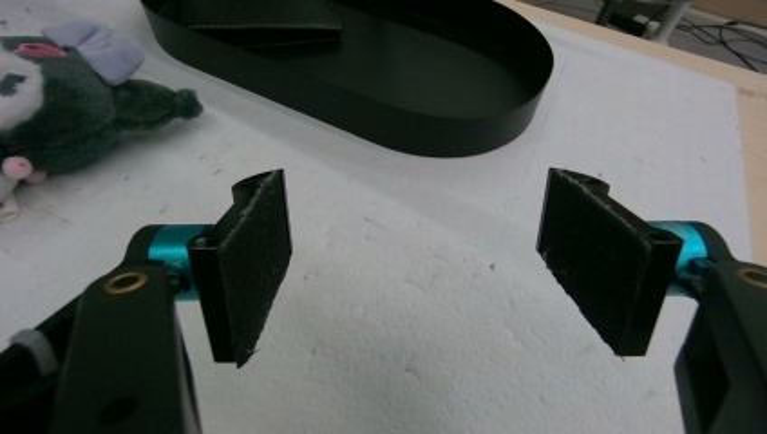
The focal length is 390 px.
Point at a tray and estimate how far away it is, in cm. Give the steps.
Pixel: (427, 82)
Endpoints: (221, 78), (547, 78)
Size in the image = 547 - 221 = 326 px
Actual size ≈ 21.0 cm
Depth = focal length * actual size / size in the image = 390 * 21.0 / 326 = 25.1 cm
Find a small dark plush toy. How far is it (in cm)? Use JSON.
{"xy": [73, 100], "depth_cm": 17.5}
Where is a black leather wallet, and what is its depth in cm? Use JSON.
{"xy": [252, 22], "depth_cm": 27.1}
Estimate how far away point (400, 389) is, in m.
0.149
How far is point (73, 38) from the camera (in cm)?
19.1
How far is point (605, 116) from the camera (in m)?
0.267
